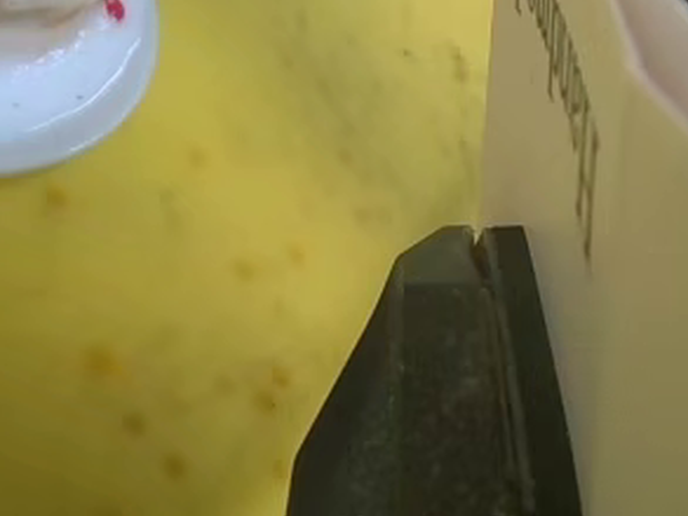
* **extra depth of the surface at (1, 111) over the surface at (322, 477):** 4.0 inches
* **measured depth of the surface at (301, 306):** 8.5 inches
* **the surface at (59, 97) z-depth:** 7.0 inches
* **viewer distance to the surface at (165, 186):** 8.0 inches
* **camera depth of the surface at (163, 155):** 8.2 inches
